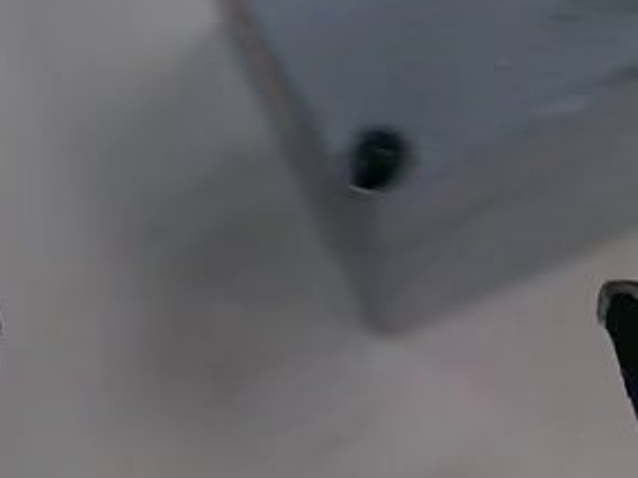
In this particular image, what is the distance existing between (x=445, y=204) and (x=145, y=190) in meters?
0.079

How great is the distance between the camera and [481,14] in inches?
4.32

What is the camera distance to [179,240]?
16.9 centimetres

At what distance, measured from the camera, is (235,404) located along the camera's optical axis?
15.6cm

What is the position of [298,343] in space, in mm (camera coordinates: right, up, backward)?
(-4, -19, -159)

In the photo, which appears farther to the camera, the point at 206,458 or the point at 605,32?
the point at 206,458

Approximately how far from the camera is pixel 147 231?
17.1 cm

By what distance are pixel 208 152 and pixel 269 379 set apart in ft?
0.159

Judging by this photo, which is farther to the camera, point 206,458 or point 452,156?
point 206,458

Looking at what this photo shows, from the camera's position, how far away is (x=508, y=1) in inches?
4.32

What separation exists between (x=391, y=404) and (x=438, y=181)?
2.25 inches

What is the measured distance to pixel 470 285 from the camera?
0.143 metres

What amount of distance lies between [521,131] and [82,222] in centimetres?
9.9

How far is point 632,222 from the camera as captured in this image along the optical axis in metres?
0.152

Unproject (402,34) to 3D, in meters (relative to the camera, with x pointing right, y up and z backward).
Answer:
(0.010, 0.025, -0.110)

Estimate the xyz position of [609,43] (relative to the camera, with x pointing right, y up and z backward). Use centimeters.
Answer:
(3.4, 2.3, -10.6)

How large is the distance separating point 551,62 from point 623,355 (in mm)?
35

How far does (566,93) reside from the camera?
10.5cm

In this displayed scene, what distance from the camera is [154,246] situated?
0.555 feet

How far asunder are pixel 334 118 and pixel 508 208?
33 millimetres
